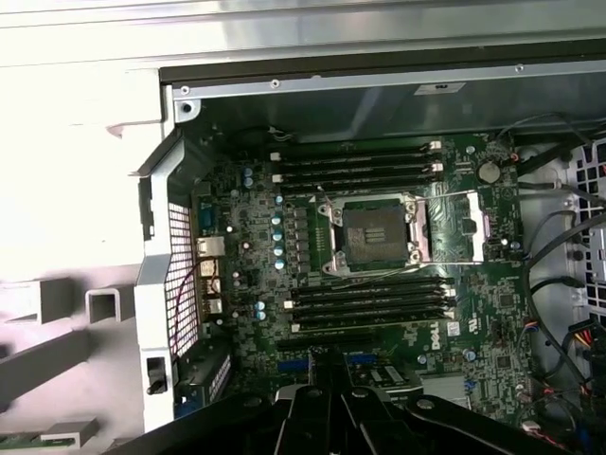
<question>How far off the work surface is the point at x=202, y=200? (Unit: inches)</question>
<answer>It's 0.9 inches up.</answer>
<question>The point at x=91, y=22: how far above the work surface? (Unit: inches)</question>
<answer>It's 0.0 inches up.</answer>
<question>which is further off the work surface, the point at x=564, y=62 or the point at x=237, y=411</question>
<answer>It's the point at x=237, y=411.</answer>
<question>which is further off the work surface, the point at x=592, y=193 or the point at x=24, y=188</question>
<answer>The point at x=592, y=193 is higher.</answer>
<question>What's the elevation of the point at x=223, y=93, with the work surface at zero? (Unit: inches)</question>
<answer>It's 6.5 inches up.</answer>
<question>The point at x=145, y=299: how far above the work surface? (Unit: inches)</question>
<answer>Its height is 6.5 inches.</answer>
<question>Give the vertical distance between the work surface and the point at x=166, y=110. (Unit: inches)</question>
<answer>Its height is 6.4 inches.</answer>
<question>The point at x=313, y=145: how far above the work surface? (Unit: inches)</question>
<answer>Its height is 0.6 inches.</answer>
